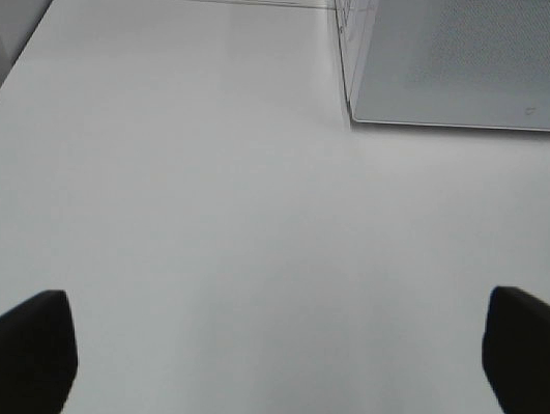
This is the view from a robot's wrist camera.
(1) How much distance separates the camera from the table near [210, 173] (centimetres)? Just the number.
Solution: 45.9
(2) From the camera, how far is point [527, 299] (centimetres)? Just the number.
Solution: 11.0
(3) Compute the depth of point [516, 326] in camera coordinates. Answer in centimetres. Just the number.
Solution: 10.8
